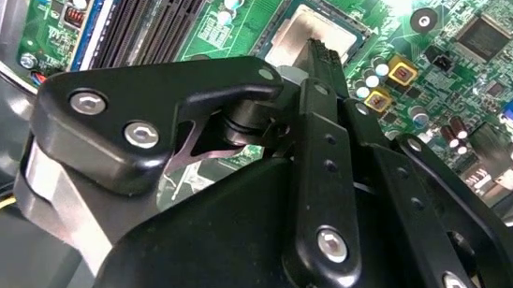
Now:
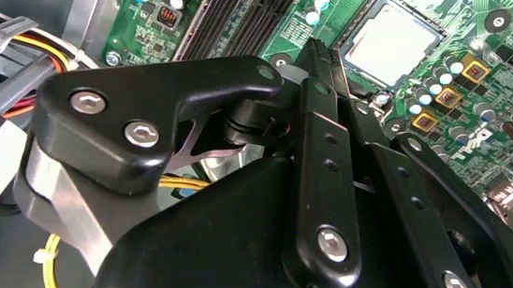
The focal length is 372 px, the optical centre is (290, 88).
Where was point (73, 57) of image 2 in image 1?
out of view
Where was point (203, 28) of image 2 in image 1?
[114, 28]
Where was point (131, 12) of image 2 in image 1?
[41, 12]
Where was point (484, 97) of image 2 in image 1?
[418, 100]
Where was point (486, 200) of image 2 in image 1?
hidden
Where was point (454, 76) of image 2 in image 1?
[382, 78]
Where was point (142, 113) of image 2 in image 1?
on the gripper
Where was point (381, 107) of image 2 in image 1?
hidden
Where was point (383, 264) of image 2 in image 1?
on the gripper
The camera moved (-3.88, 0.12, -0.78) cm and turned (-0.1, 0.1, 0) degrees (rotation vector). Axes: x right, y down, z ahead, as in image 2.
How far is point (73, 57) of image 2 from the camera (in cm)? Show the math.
In image 1: out of view, so can't triangulate
Depth by eye ≈ 17.3 cm
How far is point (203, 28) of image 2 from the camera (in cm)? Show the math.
In image 1: (114, 28)
Lens distortion: small
With the camera's turn undone = (114, 28) rotated by (0.1, -0.1, 0) degrees = (113, 27)
Shift in x = 113 − 203 = -90 px
Pixels from centre = 113 − 290 = -177 px
Depth = (focal length × move right − pixels from centre × move ahead) ÷ shift = (372 × (-3.88) − (-177) × (-0.78)) ÷ (-90) = (-1443.36 − 138.06) ÷ (-90) = -1581.42 ÷ (-90) = 17.6 cm
